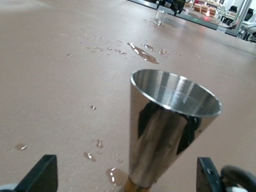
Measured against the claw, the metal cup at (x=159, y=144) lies right.
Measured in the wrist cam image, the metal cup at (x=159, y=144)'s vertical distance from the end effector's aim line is 32mm up.
